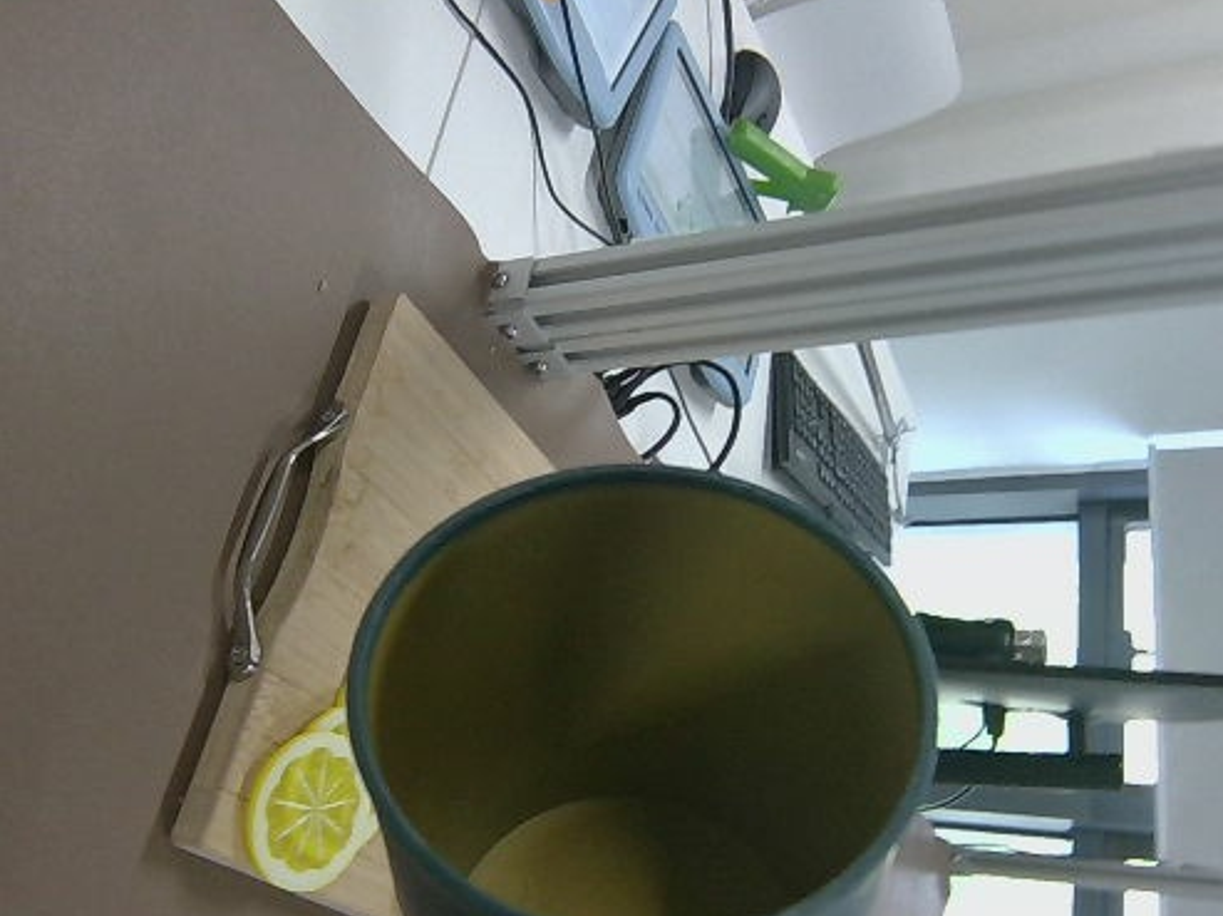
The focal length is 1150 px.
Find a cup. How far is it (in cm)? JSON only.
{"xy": [641, 711], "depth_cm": 20.4}
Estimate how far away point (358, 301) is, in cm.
49.6
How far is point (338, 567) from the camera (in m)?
0.453
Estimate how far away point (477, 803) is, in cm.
20.5
